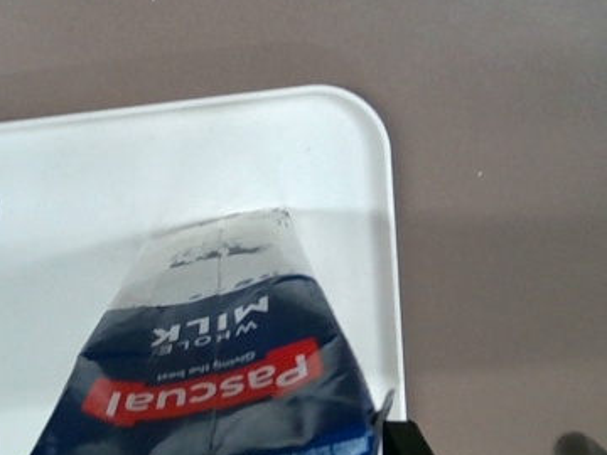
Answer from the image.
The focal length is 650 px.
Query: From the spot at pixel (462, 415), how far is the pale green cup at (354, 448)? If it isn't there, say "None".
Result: None
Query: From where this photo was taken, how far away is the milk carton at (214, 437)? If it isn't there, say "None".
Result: Around 5.2 inches.
